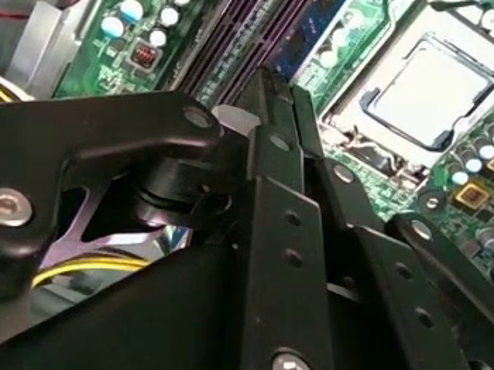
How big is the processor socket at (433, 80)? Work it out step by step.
Actual size ~ 5.6 cm
Edges: (380, 146), (478, 26)
Apparent size = sqrt((478 - 380)**2 + (146 - 26)**2) = 155 px
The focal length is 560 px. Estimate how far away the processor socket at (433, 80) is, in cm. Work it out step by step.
Depth = focal length * actual size / apparent size = 560 * 5.6 / 155 = 20.2 cm
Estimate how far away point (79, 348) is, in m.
0.064
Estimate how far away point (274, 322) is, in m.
0.071
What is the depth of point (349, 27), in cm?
19.9
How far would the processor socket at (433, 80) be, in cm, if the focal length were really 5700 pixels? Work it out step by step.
Depth = focal length * actual size / apparent size = 5700 * 5.6 / 155 = 205.9 cm
